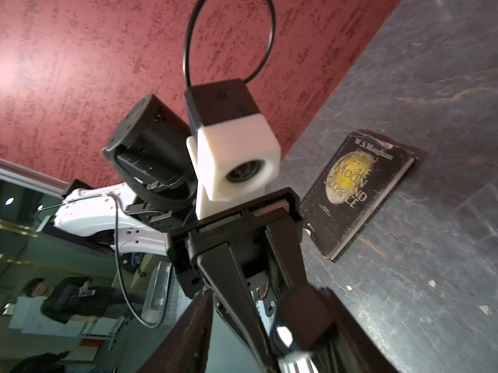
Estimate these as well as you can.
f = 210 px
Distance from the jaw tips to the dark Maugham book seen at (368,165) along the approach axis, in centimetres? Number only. 29.4
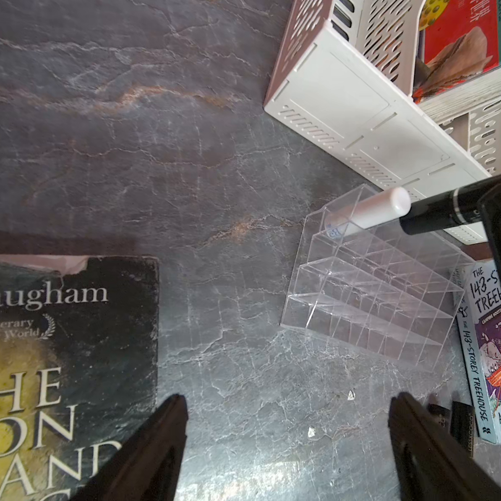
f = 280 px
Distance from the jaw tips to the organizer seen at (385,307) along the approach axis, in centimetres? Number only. 16.9
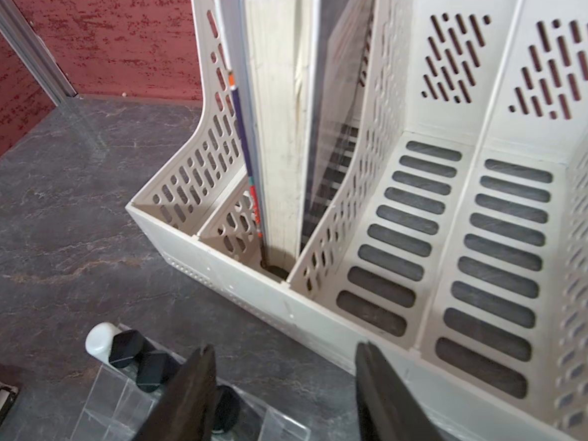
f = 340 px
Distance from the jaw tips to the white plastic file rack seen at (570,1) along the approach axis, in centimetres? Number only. 21.0
